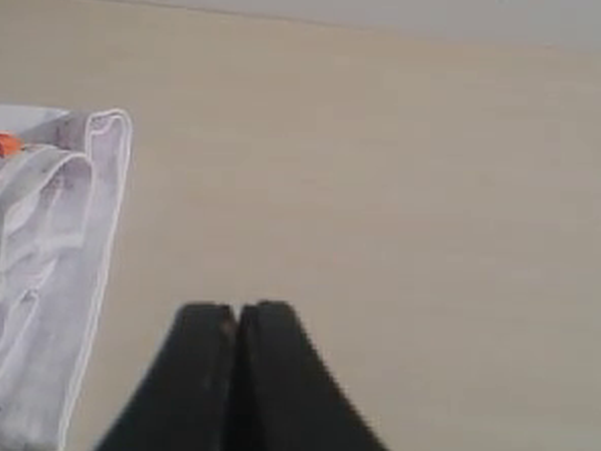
Q: Tell me the distance from the viewpoint to pixel x=346, y=200. Use cm. Number only.
A: 51.6
Q: Out of pixel x=535, y=246 and pixel x=401, y=433, which one is the farther away?
A: pixel x=535, y=246
Q: Need depth of pixel x=549, y=431 from the camera. Use cm. Number only.
A: 40.7
Q: Next, the distance between pixel x=549, y=431 and pixel x=7, y=311. Use cm. Number only.
A: 21.8
